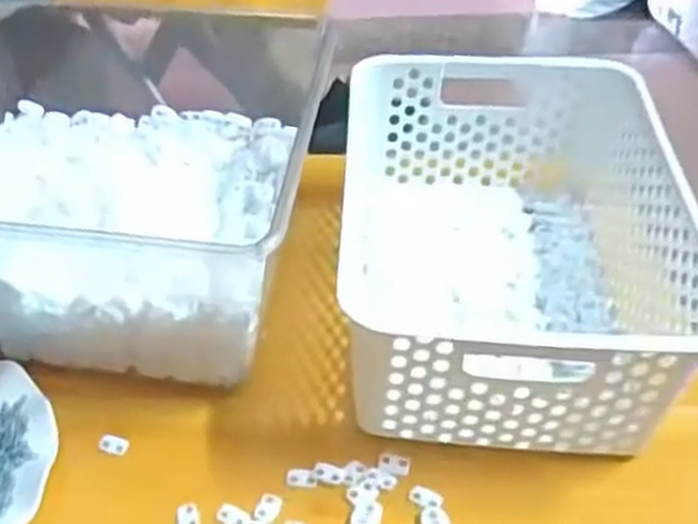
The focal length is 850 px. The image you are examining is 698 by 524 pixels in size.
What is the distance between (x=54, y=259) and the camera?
1.757 ft

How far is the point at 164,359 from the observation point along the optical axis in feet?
1.729

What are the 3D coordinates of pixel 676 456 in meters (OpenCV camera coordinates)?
(0.193, 0.117, 0.536)

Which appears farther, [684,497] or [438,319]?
[438,319]

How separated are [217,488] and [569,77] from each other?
40.7 cm

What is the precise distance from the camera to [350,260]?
65.3cm

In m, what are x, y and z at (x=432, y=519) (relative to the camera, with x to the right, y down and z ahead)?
(0.047, 0.146, 0.486)

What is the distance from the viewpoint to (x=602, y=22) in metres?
2.149

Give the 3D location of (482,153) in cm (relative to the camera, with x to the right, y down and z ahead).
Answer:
(10.5, -8.6, 72.1)

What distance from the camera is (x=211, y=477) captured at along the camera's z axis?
0.502 m

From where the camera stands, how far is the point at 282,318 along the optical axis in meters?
0.612

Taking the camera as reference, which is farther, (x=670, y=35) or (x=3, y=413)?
(x=670, y=35)

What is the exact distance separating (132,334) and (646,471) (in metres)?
0.320

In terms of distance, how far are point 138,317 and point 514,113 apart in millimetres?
356

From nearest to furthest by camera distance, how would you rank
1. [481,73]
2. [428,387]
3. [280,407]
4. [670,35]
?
[428,387], [280,407], [481,73], [670,35]

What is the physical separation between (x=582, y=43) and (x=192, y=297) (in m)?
1.856

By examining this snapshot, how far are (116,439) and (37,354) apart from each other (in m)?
0.080

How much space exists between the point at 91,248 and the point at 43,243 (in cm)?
3.2

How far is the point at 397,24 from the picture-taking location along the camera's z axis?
2.149 m

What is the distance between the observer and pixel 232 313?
48.9cm

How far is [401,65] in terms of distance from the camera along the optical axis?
2.226 ft

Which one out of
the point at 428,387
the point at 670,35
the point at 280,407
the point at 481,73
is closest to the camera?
the point at 428,387

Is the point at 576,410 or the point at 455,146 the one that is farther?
the point at 455,146
